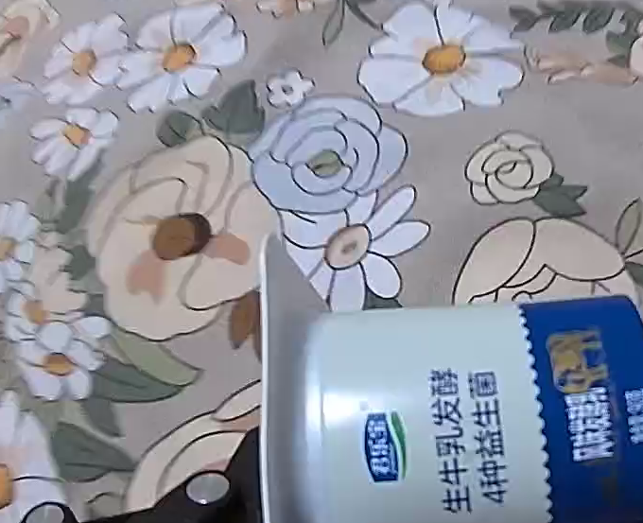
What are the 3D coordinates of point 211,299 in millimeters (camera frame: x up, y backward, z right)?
(-14, -216, -42)

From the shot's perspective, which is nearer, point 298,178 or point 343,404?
point 343,404

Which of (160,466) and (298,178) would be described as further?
(298,178)

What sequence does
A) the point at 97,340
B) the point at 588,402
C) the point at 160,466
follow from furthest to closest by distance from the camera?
1. the point at 97,340
2. the point at 160,466
3. the point at 588,402

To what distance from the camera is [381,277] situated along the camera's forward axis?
209mm

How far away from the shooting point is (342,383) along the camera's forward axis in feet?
0.272

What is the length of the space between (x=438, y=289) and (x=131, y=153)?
15.5cm

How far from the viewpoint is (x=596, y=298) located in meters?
0.090

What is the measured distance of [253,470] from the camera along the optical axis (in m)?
0.091

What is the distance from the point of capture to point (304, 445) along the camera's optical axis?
81 millimetres

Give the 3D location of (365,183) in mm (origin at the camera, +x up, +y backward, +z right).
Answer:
(31, -230, 17)

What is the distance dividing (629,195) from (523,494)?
17.0 cm

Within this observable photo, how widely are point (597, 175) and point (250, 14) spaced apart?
201 mm

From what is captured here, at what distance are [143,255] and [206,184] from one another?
4.0cm

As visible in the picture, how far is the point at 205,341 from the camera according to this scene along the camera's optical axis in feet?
0.682

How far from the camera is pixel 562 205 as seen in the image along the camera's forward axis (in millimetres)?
207

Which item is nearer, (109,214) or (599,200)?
(599,200)

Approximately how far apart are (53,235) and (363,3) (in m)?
0.194

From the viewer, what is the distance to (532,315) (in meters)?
0.088

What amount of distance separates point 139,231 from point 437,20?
176mm

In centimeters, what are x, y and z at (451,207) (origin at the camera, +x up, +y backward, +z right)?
(2.1, -21.6, 4.9)

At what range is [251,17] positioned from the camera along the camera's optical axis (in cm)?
29.5

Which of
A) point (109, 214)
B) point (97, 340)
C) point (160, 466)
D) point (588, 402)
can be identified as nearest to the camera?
point (588, 402)
